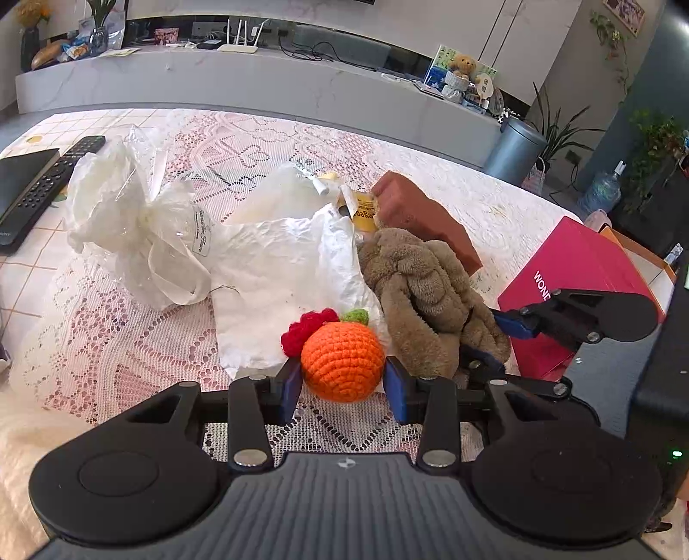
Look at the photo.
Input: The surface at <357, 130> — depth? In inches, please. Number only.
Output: 60.0
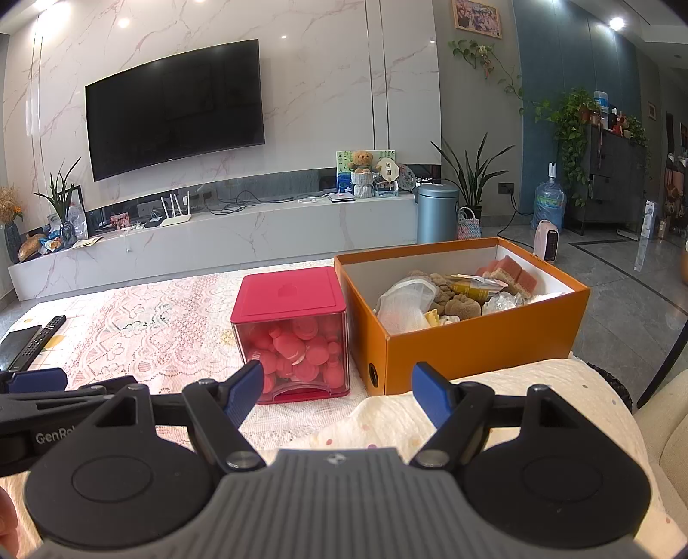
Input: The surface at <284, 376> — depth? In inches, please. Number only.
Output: 13.5
